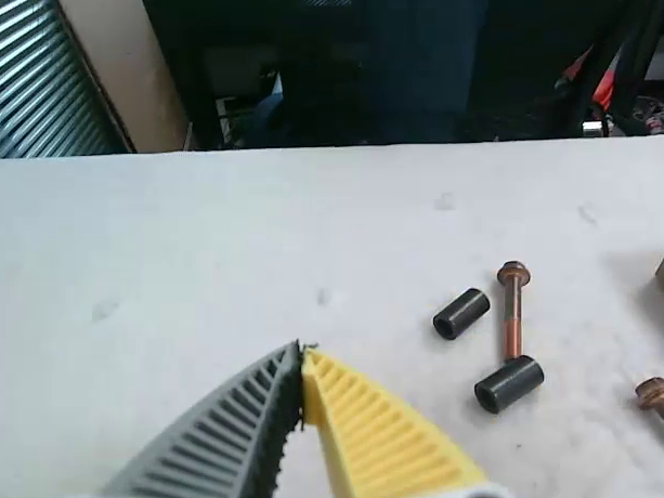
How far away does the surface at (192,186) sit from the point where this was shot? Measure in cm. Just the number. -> 43.5
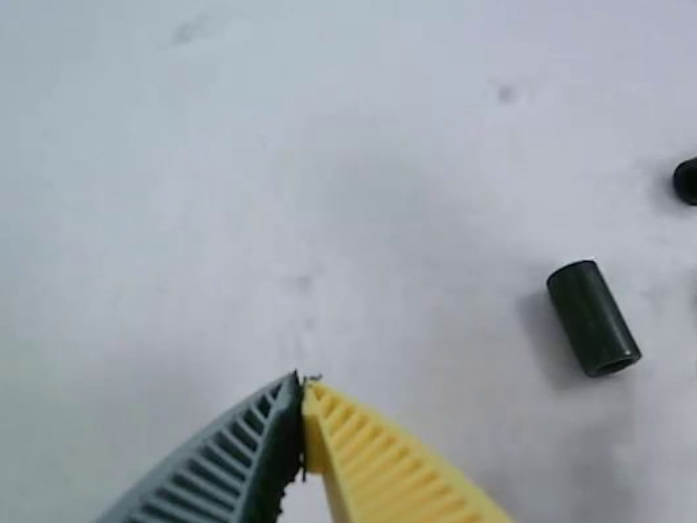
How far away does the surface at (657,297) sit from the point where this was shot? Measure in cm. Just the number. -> 21.0
